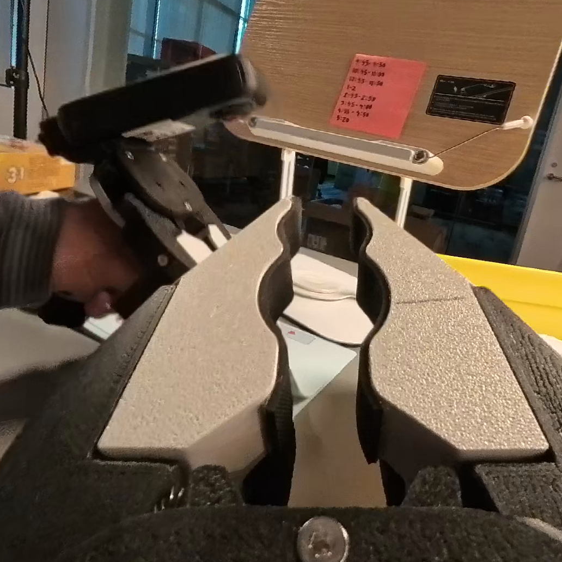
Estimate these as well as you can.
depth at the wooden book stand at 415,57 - 39.3 centimetres
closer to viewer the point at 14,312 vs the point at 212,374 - the point at 212,374
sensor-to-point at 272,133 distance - 44.9 centimetres
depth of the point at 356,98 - 42.0 centimetres
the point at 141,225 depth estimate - 22.6 centimetres
